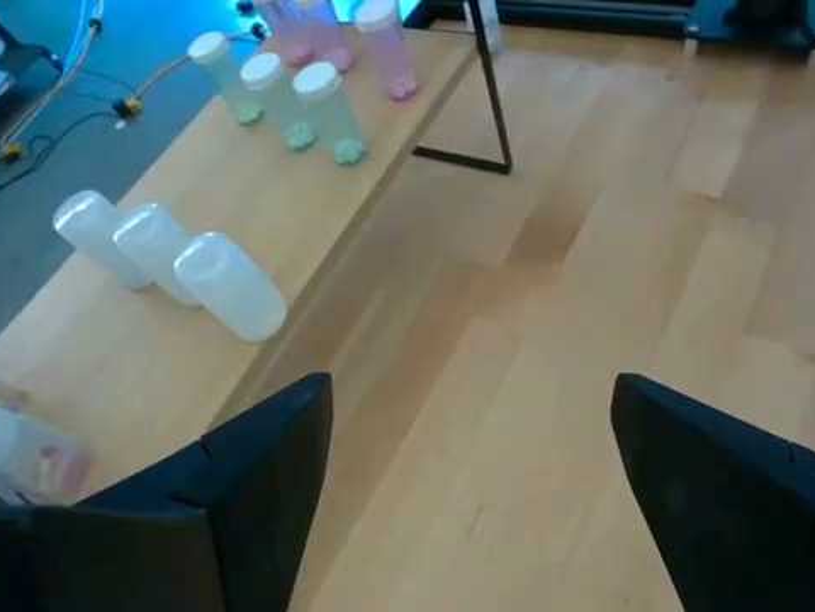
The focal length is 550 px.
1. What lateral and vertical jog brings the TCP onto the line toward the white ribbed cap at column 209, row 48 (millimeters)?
left 154 millimetres; up 97 millimetres
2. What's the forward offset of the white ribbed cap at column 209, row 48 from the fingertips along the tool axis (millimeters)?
311 millimetres
